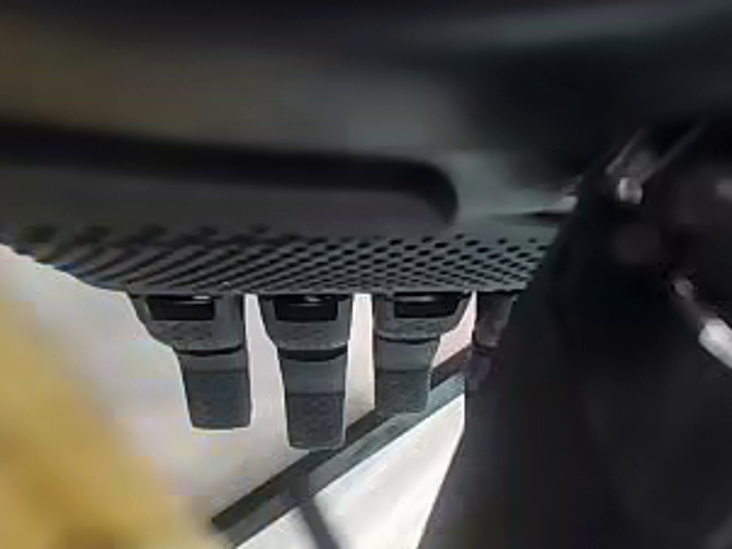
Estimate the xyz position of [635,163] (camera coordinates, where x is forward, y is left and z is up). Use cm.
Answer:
(6.0, -2.1, 0.9)

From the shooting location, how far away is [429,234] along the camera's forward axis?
74 millimetres

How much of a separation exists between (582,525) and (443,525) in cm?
1.7

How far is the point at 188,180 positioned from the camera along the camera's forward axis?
6.4cm

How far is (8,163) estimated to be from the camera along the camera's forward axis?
63 millimetres

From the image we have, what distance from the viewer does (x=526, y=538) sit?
0.063 meters

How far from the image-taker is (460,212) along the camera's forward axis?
0.068 metres

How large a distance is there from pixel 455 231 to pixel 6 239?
0.142 feet

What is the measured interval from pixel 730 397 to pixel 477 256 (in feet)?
0.110

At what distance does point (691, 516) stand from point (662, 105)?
0.032 m

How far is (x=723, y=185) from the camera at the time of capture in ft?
0.184

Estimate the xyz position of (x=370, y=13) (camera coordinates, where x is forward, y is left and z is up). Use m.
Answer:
(0.052, 0.000, 0.017)

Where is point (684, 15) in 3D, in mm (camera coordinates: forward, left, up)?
(51, -21, 17)

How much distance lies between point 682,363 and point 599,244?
0.038ft

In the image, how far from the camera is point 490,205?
0.220 ft

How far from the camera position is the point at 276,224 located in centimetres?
7.0

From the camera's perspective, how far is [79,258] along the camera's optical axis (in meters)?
0.080

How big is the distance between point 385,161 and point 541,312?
0.019 metres
